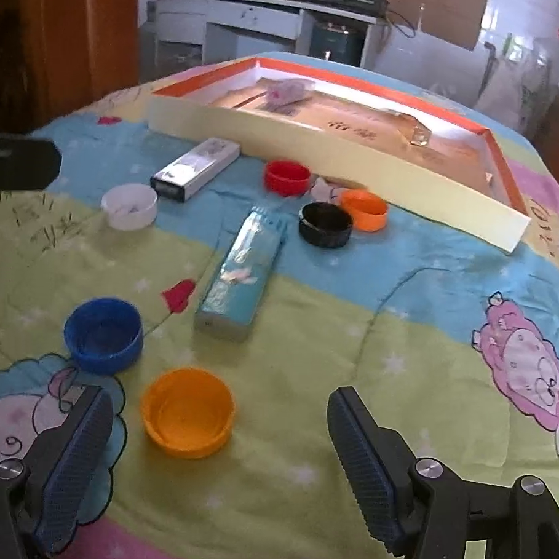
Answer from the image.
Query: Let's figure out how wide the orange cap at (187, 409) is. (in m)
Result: 0.030 metres
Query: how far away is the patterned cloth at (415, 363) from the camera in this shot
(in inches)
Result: 5.8 inches
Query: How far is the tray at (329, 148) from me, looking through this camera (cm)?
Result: 23.3 centimetres
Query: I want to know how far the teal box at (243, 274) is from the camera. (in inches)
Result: 6.5 inches
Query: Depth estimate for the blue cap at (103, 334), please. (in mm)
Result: 148 millimetres
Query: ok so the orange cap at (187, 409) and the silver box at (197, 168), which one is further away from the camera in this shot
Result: The silver box
